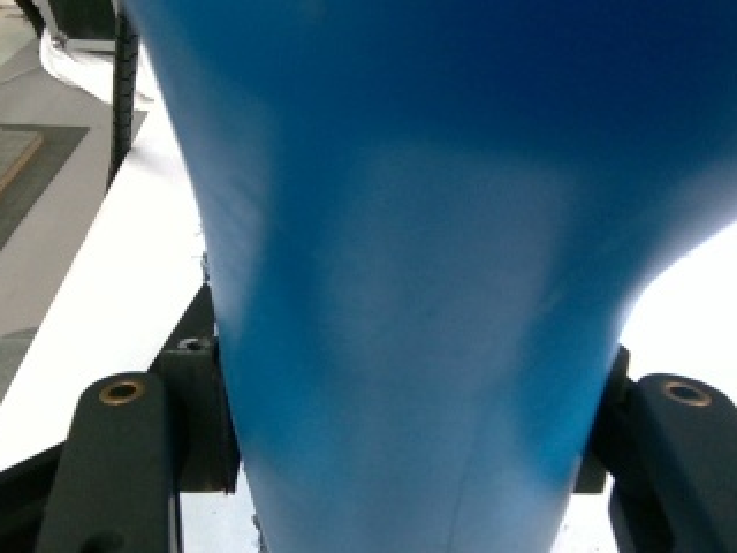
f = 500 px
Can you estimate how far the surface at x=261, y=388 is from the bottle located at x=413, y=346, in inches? 0.9 inches.
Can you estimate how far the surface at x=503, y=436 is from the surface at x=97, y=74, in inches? 75.7 inches.
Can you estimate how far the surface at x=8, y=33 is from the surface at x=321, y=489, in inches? 104.0 inches.
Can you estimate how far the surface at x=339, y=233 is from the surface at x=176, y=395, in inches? 1.8 inches.
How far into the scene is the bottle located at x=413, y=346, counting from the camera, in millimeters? 55 millimeters.
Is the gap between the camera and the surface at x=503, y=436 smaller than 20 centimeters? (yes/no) Yes.
